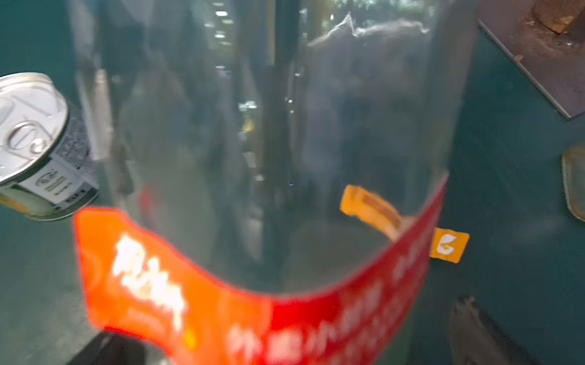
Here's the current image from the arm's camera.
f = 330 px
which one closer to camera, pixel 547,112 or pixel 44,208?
Pixel 44,208

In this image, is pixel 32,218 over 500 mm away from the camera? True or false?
False

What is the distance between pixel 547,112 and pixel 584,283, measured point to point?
129 mm

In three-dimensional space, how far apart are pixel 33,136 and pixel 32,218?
70 mm

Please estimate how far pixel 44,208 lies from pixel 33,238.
28 mm

